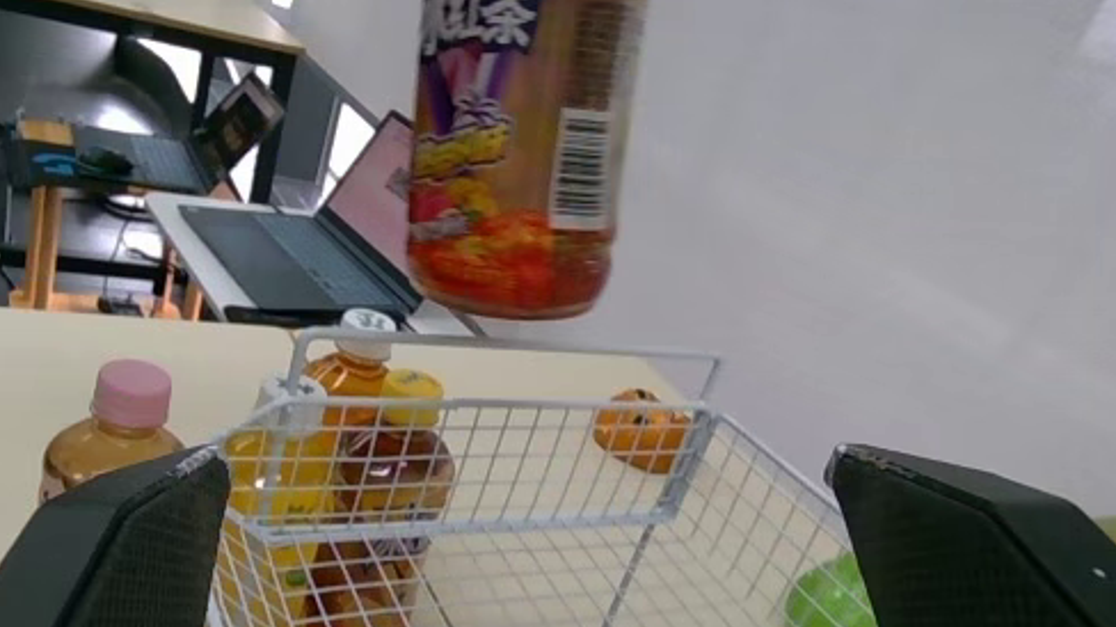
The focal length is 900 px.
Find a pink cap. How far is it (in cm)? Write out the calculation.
Position in the image: (131, 397)
Edge pixels: (94, 393), (170, 393)
Size in pixels = 170 - 94 = 76 px
Physical size ≈ 3.0 cm
Distance = focal length * physical size / size in pixels = 900 * 3.0 / 76 = 35.5 cm
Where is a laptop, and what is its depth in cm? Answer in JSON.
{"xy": [330, 262], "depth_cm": 129.2}
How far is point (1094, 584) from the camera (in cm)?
6.6
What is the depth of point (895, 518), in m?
0.09
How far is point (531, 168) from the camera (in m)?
0.22
